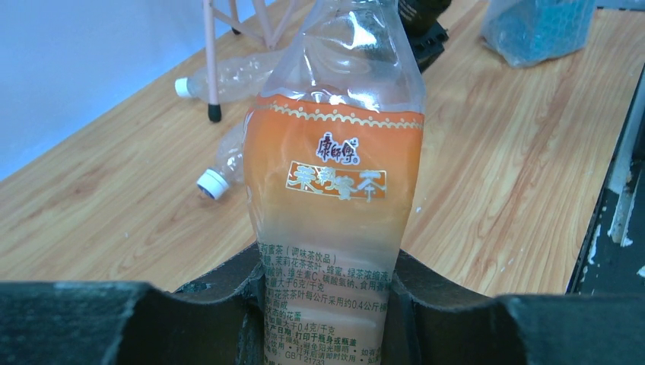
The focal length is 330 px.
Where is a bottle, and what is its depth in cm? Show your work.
Pixel: (335, 133)
Opposite edges: (245, 175), (415, 188)
Apparent size = √((415 − 245)² + (188 − 175)²) = 170 px
True size ≈ 4.1 cm
Depth = focal length × true size / apparent size = 330 × 4.1 / 170 = 8.0 cm
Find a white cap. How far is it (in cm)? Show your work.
Pixel: (214, 185)
Opposite edges: (202, 174), (222, 194)
Apparent size = √((222 − 202)² + (194 − 174)²) = 28 px
True size ≈ 3.1 cm
Depth = focal length × true size / apparent size = 330 × 3.1 / 28 = 36.5 cm
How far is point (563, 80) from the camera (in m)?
0.420
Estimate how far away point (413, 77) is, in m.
0.085
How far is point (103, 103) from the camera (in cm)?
59.4
